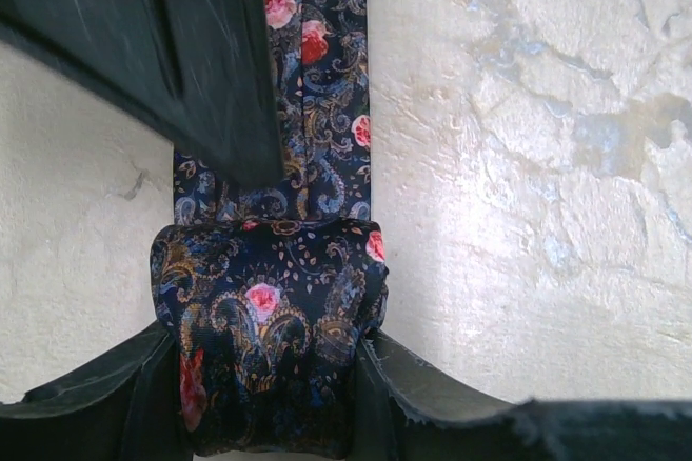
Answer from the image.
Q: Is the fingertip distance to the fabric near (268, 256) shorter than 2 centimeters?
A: no
